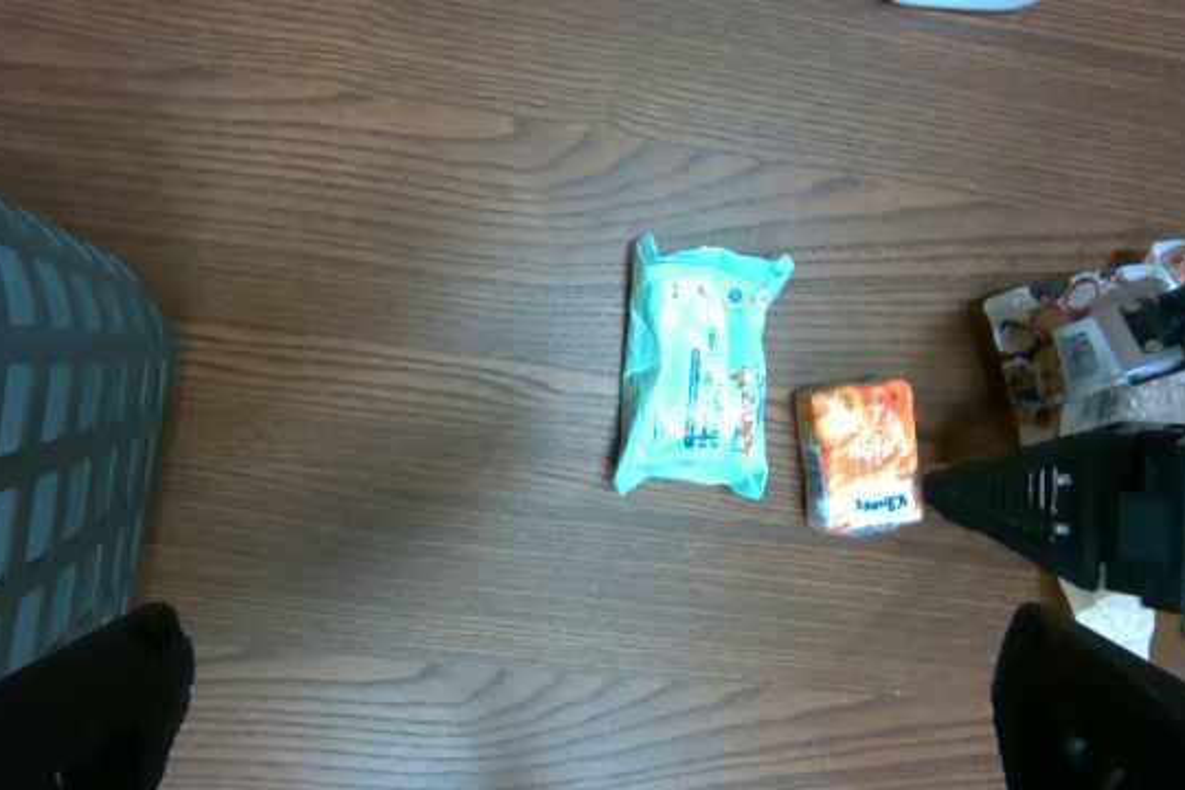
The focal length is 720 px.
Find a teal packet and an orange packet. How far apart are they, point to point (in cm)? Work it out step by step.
Teal packet: at (707, 288), depth: about 35.3 cm
Orange packet: at (859, 442), depth: about 35.7 cm
Offset in the image plane: about 10.9 cm
Depth offset = 35.7 - 35.3 = 0.4 cm
Distance = sqrt(offset in the image plane^2 + depth offset^2) = sqrt(10.9^2 + 0.4^2) = 10.9 cm
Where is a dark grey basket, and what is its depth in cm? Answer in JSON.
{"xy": [9, 336], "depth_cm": 17.8}
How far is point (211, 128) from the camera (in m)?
0.345
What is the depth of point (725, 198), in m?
0.375
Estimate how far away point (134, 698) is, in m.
0.082
